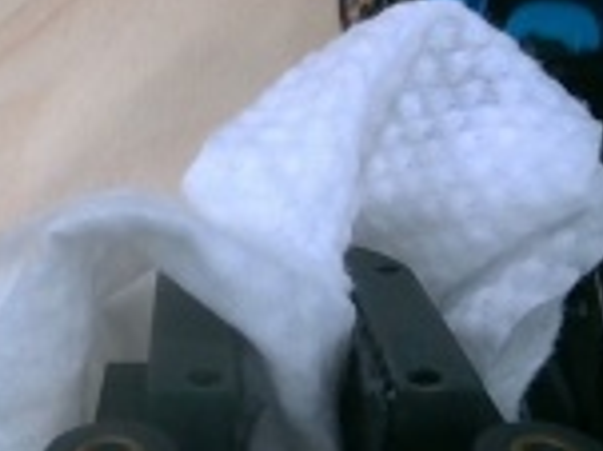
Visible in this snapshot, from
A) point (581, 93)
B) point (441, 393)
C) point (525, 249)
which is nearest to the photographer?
point (441, 393)

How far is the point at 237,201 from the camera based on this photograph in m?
0.08

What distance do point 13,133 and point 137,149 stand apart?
0.71 inches

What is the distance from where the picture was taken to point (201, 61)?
136 mm

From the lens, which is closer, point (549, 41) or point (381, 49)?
point (381, 49)

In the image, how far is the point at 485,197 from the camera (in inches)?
3.45

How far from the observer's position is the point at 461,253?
0.289ft

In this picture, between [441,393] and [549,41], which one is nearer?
[441,393]

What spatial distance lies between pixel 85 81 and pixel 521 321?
0.07 m

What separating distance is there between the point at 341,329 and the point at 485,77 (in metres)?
0.03

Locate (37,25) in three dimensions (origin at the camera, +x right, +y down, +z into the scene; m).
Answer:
(-0.040, -0.031, 0.130)

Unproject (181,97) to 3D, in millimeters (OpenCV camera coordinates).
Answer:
(-18, -19, 132)

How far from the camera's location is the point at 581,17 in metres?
0.13

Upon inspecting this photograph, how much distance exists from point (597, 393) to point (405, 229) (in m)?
0.03

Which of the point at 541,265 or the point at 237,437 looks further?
the point at 541,265

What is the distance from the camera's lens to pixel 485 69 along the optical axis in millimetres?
93

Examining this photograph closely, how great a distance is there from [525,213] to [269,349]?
0.03 meters

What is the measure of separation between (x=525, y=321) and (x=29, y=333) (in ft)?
0.16

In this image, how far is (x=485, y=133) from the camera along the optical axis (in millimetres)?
91

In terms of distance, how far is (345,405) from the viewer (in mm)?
78

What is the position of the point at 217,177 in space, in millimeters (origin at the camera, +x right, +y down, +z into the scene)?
(-8, -5, 83)

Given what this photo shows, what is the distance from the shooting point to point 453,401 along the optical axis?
6.7 cm

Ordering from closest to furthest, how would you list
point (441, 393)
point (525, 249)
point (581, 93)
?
point (441, 393) → point (525, 249) → point (581, 93)
